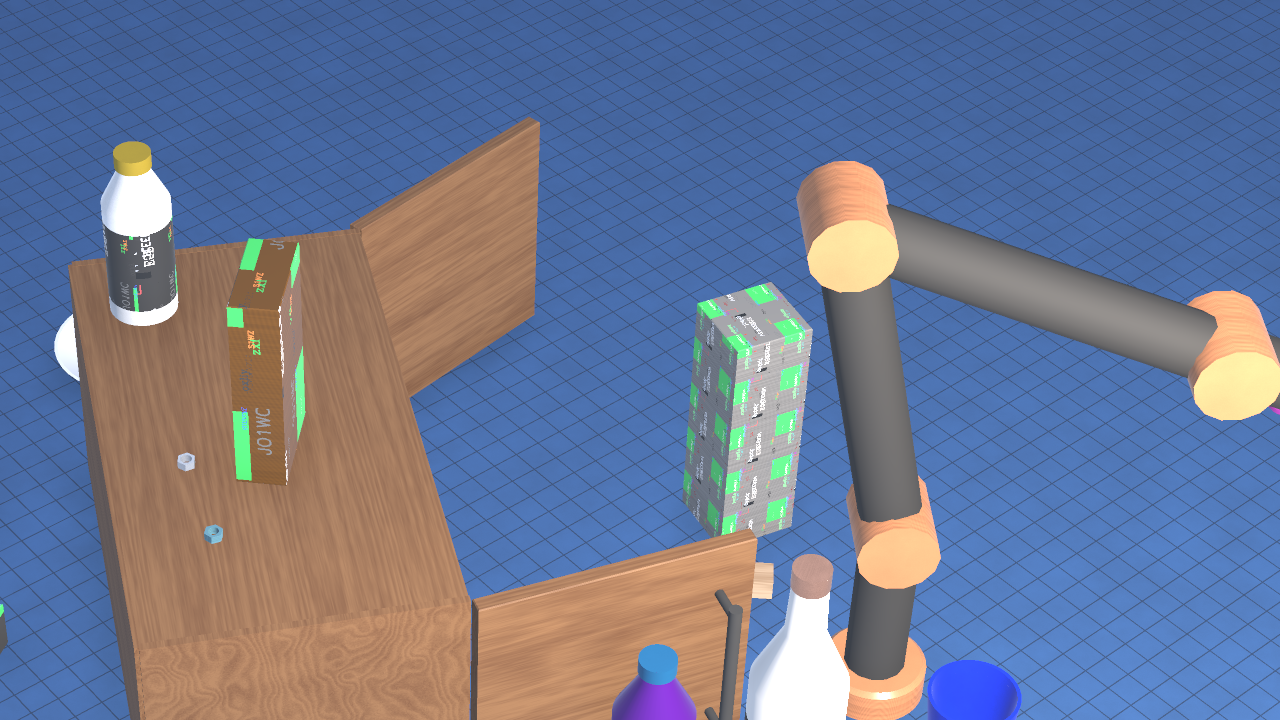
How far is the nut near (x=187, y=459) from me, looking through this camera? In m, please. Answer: 2.25
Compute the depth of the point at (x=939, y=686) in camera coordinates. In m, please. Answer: 2.30
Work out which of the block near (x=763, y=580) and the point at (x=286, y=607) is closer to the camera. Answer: point at (x=286, y=607)
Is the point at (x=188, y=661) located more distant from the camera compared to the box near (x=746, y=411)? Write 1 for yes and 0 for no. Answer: 0
